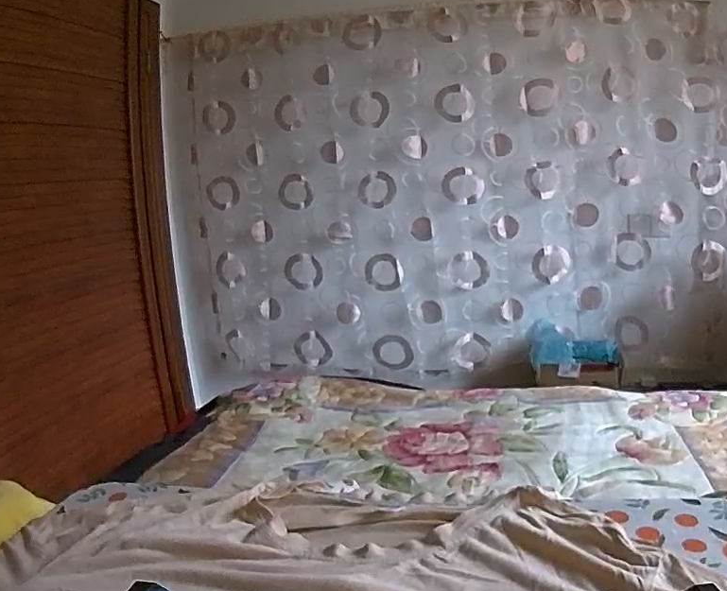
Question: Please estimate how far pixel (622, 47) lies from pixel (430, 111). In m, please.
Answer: 0.73 m

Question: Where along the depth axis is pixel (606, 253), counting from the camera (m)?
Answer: 1.96 m

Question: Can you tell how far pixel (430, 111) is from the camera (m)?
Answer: 2.03 m

